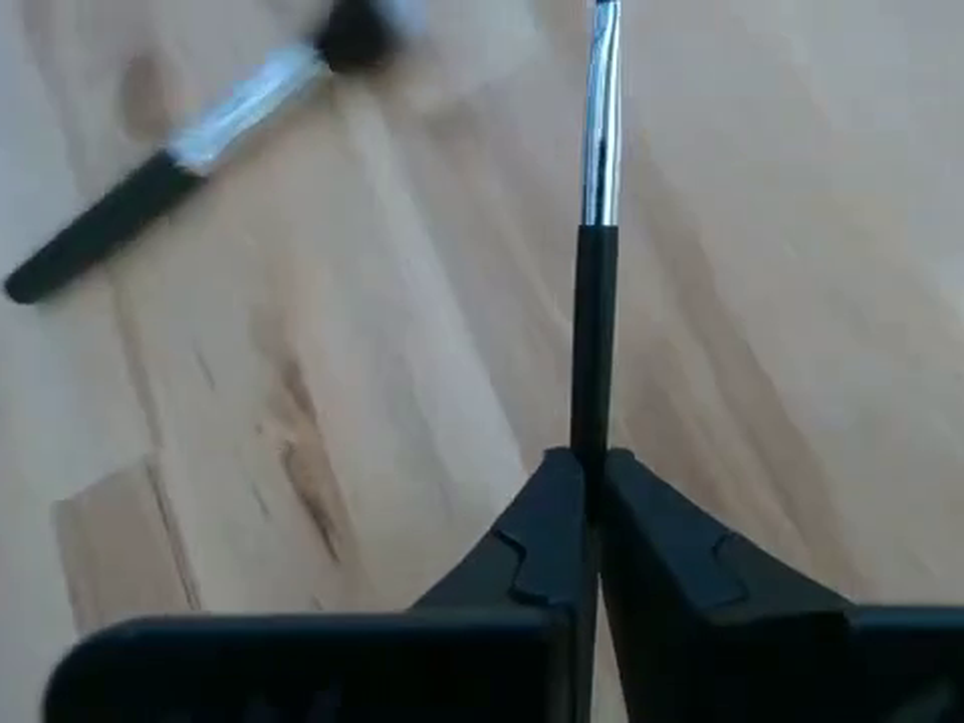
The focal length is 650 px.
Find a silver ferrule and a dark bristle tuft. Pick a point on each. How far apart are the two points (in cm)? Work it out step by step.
Silver ferrule: at (203, 141), depth ≈ 16.7 cm
Dark bristle tuft: at (354, 41), depth ≈ 15.8 cm
Difference in the image plane ≈ 4.7 cm
Depth difference = 16.7 - 15.8 = 0.9 cm
Straight-line distance = √(difference in the image plane² + depth difference²) = √(4.7² + 0.9²) = 4.8 cm
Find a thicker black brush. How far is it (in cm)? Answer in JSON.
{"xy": [153, 189], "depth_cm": 17.0}
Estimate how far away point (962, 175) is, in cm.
12.1
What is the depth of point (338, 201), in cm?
16.2
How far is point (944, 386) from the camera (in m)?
0.117
